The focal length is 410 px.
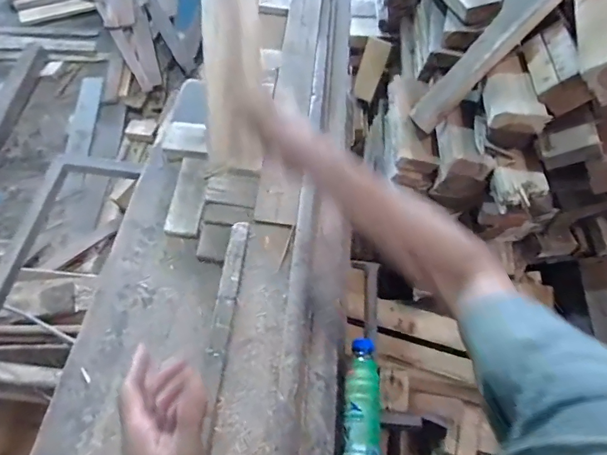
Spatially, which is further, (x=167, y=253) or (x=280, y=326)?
(x=167, y=253)

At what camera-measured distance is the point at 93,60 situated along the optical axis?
85.29 inches

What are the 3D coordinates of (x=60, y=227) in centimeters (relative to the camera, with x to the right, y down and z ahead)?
(-95.3, 0.1, 160.6)

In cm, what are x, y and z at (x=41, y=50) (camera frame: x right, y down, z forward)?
(-132.8, -89.6, 207.0)

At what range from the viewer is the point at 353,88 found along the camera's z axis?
1.218 metres

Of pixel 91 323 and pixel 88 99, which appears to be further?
pixel 88 99

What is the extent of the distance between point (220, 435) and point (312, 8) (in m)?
1.146

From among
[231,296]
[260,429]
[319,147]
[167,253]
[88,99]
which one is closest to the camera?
[319,147]

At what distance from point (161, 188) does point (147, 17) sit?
69.70 inches

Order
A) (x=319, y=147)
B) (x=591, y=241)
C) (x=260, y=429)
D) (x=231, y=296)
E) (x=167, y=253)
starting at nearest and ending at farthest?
(x=319, y=147), (x=260, y=429), (x=231, y=296), (x=167, y=253), (x=591, y=241)

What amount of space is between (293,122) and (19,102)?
6.983 feet

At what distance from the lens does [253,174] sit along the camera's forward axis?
2.959 ft

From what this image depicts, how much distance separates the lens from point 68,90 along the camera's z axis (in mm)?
2068

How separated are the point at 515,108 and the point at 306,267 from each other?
18.79 inches

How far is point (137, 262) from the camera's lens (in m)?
0.837

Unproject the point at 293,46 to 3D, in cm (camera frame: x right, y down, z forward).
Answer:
(-2.7, -50.0, 112.7)

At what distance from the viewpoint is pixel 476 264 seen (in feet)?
1.428

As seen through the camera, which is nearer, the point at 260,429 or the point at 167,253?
the point at 260,429

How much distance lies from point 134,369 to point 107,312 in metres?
0.446

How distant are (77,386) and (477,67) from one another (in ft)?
3.006

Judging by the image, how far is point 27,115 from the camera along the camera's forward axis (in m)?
2.008

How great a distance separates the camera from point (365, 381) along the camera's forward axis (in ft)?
2.382

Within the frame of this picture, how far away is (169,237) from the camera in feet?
2.851
